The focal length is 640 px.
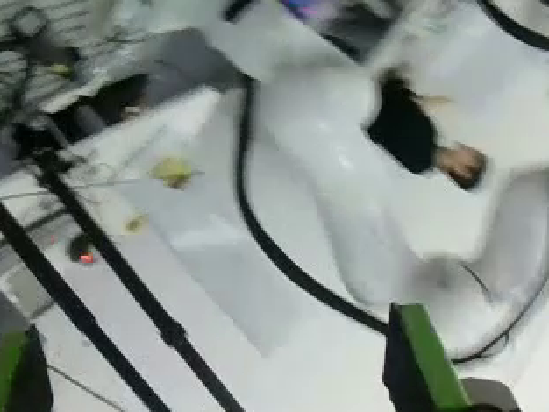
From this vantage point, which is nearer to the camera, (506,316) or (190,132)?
(506,316)

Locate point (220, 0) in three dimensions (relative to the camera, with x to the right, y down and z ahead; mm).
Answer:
(-71, -282, 841)

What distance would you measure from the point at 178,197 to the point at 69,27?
393 mm

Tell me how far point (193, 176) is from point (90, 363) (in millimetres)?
1571

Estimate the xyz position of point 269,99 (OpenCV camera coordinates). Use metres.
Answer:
(-0.005, -0.135, 0.802)

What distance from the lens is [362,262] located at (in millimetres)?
853

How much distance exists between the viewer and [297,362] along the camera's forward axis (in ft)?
10.011

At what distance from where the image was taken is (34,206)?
106.3cm

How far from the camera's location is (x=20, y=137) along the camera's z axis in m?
1.002

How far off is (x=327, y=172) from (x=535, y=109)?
368.2cm

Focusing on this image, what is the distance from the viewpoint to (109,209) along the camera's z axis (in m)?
1.411

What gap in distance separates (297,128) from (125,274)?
15.47 inches

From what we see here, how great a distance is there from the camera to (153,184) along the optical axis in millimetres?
1141

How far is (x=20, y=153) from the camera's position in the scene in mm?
1004

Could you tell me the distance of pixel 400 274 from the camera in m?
0.854

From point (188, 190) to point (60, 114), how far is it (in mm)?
287

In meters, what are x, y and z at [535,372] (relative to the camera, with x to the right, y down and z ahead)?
(1.674, 1.057, 3.728)

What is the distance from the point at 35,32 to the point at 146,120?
370mm

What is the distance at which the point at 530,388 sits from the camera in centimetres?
363.8
